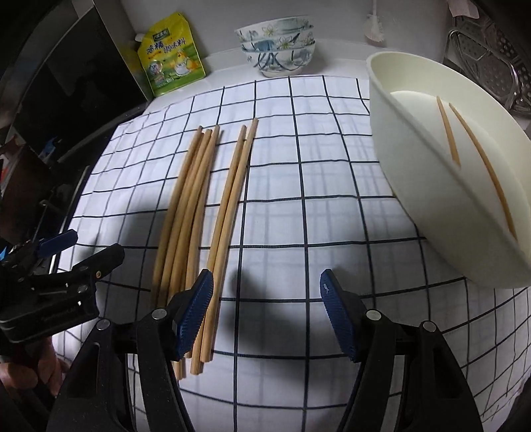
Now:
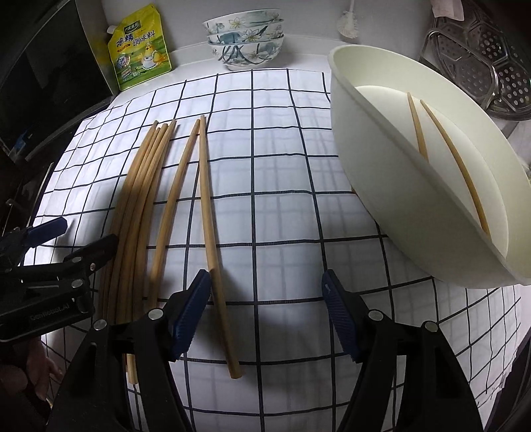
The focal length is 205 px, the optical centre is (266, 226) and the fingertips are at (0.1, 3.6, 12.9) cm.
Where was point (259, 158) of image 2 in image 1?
[305, 163]
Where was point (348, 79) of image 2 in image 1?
[385, 86]
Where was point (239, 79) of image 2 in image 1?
[277, 86]
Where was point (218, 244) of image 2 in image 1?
[271, 245]
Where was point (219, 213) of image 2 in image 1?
[271, 216]
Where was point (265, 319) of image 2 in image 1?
[314, 316]
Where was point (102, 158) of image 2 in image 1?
[144, 162]
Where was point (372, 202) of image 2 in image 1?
[411, 206]
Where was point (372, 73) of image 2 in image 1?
[405, 79]
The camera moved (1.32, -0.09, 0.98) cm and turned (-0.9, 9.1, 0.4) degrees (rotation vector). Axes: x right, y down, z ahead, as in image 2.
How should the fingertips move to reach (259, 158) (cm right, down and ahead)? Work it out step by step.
Same point in image 1: (305, 163)
Lens distortion: too large to triangulate
Estimated depth ≈ 16.7 cm
Right of the camera ≈ -0.6 cm
Down from the camera ≈ -5.8 cm
Offset = (right, down, depth) - fingertips = (-0.6, -5.8, 16.7) - (0.1, 3.6, 12.9) = (-0.7, -9.4, 3.8) cm
Between the fingers? no
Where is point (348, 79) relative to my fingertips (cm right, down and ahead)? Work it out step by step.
Same point in image 1: (385, 86)
Lens distortion: too large to triangulate
Estimated depth ≈ 16.8 cm
Right of the camera ≈ 9.1 cm
Down from the camera ≈ -16.2 cm
Offset = (right, down, depth) - fingertips = (9.1, -16.2, 16.8) - (0.1, 3.6, 12.9) = (9.0, -19.8, 3.9) cm
Between the fingers? no
